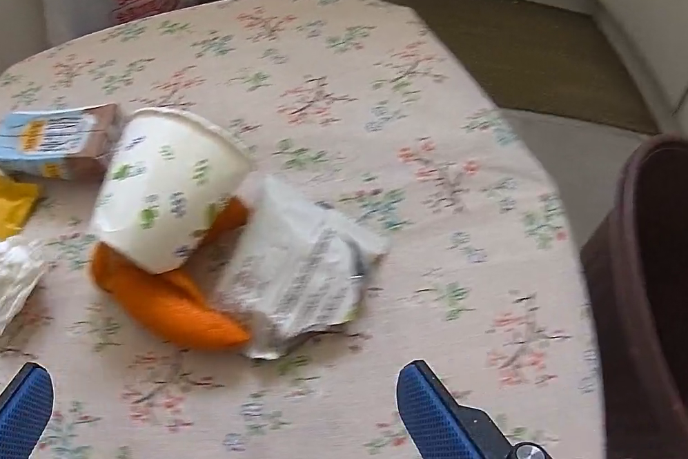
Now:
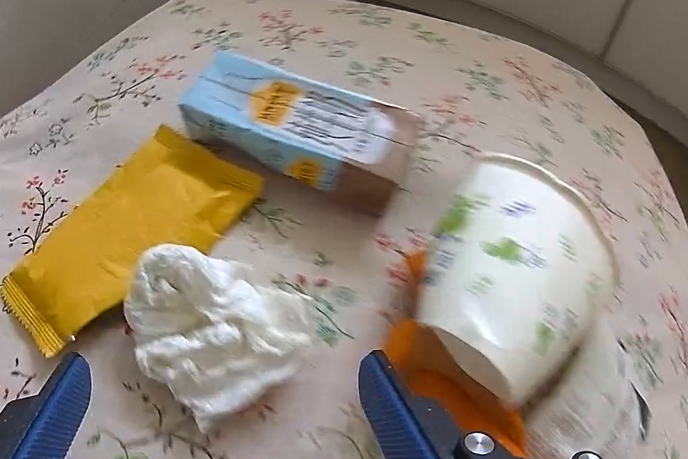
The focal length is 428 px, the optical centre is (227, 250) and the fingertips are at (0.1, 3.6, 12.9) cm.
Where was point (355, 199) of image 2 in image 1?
[88, 176]
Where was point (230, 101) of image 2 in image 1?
[10, 145]
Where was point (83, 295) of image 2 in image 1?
out of view
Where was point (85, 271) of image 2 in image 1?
out of view
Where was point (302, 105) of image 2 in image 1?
[47, 131]
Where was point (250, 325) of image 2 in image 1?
[15, 266]
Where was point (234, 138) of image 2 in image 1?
[17, 167]
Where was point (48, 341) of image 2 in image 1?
out of view
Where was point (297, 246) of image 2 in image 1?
[61, 218]
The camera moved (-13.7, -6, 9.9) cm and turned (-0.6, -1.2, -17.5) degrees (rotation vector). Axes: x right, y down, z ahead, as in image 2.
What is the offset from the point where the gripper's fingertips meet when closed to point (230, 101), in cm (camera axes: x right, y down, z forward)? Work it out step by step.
Match in image 1: (10, 145)
Lens distortion: too large to triangulate
Depth by eye ≈ 21.3 cm
Right of the camera ≈ 0.2 cm
Down from the camera ≈ -7.8 cm
Offset = (right, down, depth) - fingertips = (0.2, -7.8, 21.3) - (0.1, 3.6, 12.9) = (0.1, -11.4, 8.4) cm
Would the fingertips close on that exact spot? no
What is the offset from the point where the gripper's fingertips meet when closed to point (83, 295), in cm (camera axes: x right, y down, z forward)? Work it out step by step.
Match in image 1: out of view, so can't triangulate
Depth by eye ≈ 18.5 cm
Right of the camera ≈ -6.5 cm
Down from the camera ≈ 2.0 cm
Offset = (right, down, depth) - fingertips = (-6.5, 2.0, 18.5) - (0.1, 3.6, 12.9) = (-6.6, -1.6, 5.6) cm
Would the fingertips close on that exact spot? no
